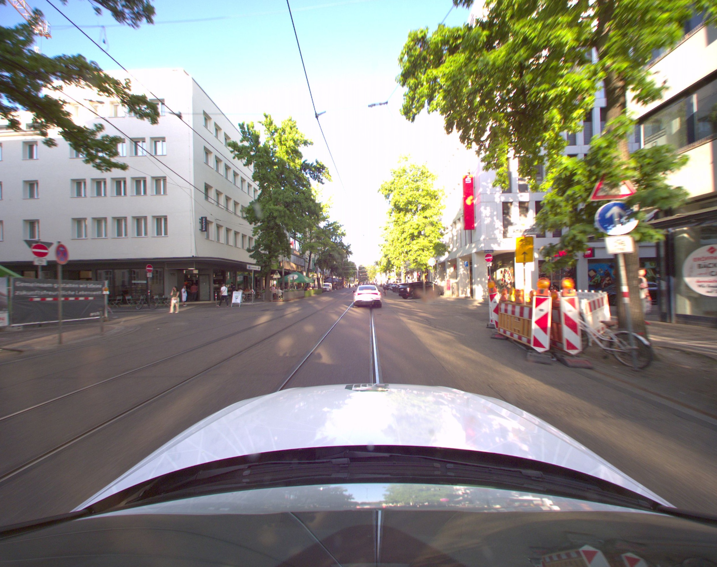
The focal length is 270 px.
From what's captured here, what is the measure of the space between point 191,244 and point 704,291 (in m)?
27.2

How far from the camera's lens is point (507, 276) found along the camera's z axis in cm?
2428

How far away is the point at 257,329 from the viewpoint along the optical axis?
9.65m

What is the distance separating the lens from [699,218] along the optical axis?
6544 millimetres

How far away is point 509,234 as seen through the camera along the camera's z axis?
6.62 metres

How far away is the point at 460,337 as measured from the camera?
299 inches

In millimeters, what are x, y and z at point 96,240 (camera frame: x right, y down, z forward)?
(-21396, -3260, 21530)

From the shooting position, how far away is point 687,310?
31.9ft

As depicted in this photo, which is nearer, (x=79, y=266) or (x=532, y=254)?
(x=532, y=254)

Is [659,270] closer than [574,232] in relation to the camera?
No

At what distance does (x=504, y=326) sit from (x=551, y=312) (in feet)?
5.62

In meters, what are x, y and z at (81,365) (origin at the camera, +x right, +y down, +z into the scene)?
(-5.77, 1.70, 5.50)

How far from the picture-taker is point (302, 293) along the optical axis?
111 feet

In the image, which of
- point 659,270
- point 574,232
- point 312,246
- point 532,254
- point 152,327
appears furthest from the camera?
point 312,246

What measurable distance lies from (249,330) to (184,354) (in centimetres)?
328

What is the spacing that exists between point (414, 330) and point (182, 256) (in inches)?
815

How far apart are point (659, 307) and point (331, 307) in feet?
50.0

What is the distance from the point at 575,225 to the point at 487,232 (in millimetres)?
17042

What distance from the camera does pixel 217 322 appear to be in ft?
39.1

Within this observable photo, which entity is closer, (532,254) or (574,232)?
(574,232)

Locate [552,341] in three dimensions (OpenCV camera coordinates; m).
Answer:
(4.00, 1.25, 5.68)

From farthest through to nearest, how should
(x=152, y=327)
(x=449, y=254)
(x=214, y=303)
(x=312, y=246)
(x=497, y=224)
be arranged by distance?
(x=312, y=246), (x=449, y=254), (x=214, y=303), (x=497, y=224), (x=152, y=327)

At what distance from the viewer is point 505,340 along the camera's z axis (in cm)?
721
